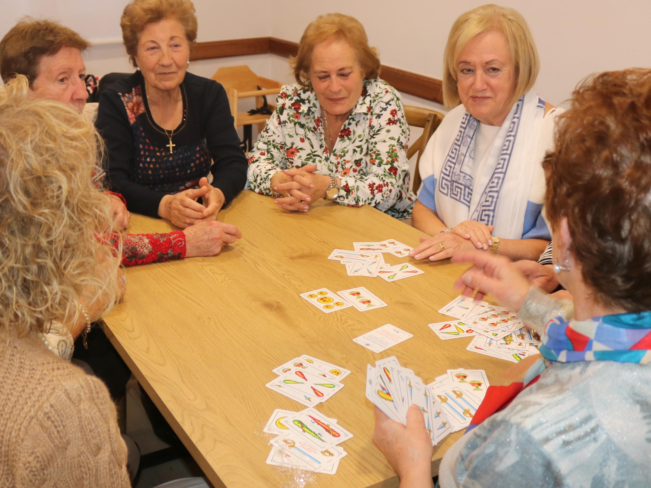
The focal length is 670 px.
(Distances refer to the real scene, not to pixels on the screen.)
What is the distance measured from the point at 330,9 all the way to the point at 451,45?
3.13 metres

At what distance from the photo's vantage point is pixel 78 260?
1.09 m

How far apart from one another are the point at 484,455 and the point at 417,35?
3.98 m

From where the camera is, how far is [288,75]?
598cm

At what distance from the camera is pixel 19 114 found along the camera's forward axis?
3.51 ft

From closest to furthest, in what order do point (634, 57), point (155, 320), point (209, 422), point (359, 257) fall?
point (209, 422) → point (155, 320) → point (359, 257) → point (634, 57)

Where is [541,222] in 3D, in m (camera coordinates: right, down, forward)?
(0.78, -0.08, 2.46)

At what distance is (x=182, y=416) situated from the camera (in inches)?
56.2

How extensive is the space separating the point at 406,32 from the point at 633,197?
3.98m

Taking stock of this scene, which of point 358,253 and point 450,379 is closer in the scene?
point 450,379

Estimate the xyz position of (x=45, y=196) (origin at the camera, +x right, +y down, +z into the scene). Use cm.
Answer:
(-44, -7, 103)

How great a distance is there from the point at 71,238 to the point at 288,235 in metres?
1.35

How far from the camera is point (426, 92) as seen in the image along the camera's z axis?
14.9ft

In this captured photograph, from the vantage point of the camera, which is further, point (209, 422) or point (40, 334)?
point (209, 422)

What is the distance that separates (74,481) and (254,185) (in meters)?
1.94

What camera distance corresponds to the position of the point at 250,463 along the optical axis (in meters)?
1.30

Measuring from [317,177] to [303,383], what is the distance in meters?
1.24

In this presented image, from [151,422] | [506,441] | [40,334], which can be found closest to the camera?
[506,441]

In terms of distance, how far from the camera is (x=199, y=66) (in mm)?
5880

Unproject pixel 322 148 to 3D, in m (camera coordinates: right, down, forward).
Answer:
(-0.02, -0.44, 3.07)

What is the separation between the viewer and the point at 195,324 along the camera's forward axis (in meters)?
1.80

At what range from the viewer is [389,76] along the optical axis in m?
4.86

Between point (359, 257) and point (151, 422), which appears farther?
point (151, 422)
